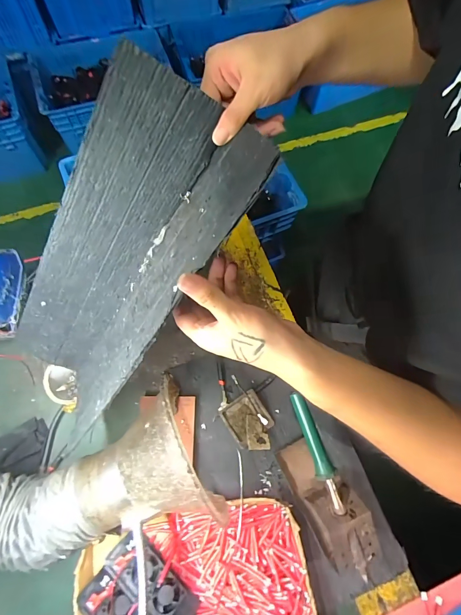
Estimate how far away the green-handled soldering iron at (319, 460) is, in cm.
48.0
